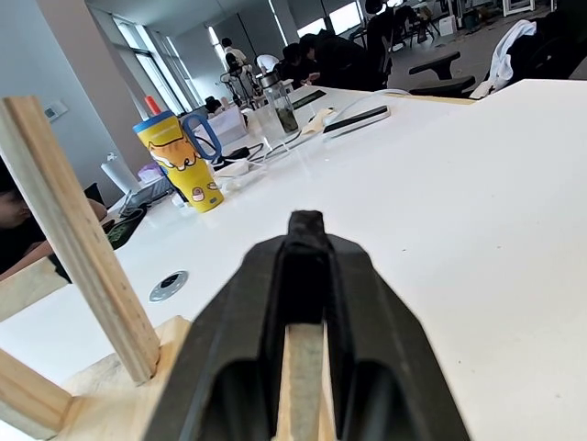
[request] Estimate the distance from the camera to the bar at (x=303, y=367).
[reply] Around 91 millimeters
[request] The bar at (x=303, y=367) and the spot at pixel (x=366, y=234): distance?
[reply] Around 221 millimeters
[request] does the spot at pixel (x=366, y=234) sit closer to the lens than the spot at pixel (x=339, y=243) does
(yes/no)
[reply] No
